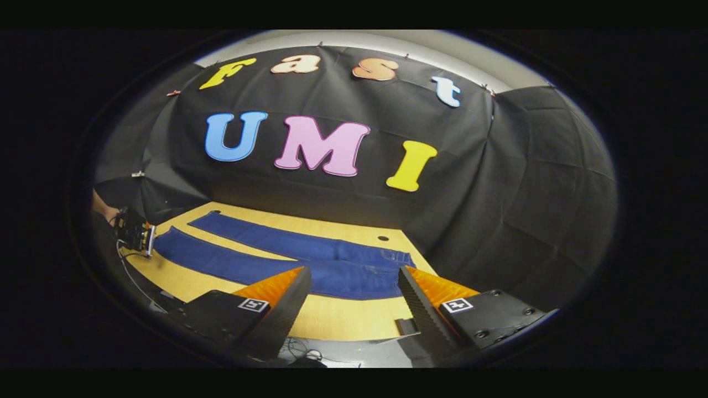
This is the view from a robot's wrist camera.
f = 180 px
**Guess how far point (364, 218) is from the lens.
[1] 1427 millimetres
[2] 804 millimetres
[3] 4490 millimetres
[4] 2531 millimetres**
[2] 804 millimetres

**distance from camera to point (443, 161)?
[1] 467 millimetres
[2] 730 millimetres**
[2] 730 millimetres

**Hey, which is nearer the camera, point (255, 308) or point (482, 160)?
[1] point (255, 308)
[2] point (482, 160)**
[1] point (255, 308)

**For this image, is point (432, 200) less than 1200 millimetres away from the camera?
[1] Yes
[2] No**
[1] Yes

